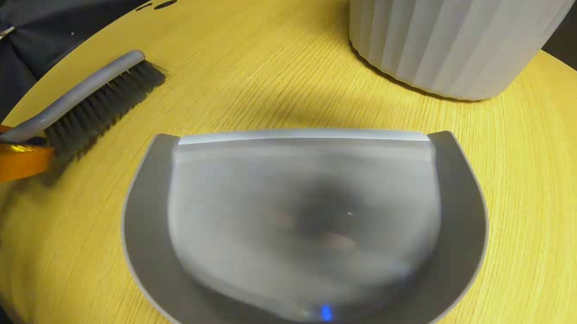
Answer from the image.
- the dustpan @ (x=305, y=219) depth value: 15.6 cm
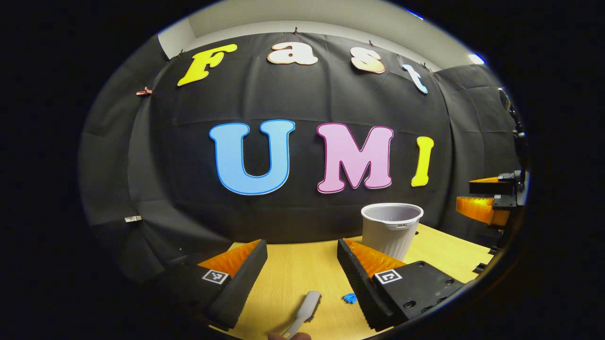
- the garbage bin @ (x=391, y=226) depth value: 34.2 cm
